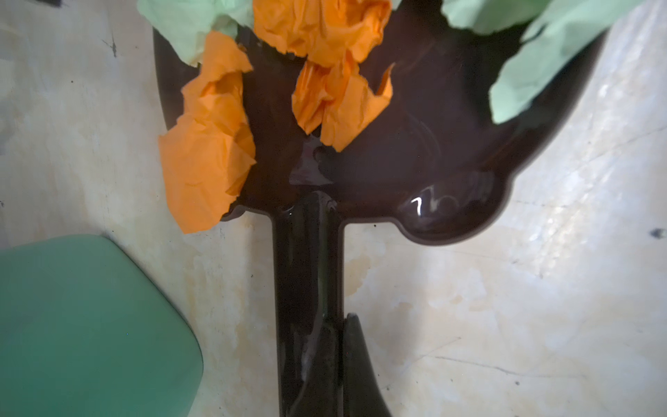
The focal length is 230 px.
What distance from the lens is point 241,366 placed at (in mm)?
177

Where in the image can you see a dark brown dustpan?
[415,151]

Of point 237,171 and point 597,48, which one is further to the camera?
point 237,171

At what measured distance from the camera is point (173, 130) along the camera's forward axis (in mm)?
99

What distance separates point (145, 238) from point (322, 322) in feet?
0.602

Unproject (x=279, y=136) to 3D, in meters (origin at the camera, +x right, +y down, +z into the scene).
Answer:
(-0.023, -0.024, 0.094)

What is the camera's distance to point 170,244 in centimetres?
18.0

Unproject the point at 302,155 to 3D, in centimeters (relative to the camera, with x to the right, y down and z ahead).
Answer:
(-1.4, -1.6, 9.2)

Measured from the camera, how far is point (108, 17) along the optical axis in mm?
156

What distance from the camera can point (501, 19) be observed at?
0.062 metres

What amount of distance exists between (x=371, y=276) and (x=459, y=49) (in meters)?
0.097

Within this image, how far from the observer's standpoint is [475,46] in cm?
7.1

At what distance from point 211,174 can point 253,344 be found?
129 millimetres

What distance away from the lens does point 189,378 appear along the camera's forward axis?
180 mm

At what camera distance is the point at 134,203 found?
7.39 inches

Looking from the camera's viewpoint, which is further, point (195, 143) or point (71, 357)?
point (71, 357)

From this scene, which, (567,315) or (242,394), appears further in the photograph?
(242,394)

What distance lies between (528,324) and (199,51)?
17.3cm
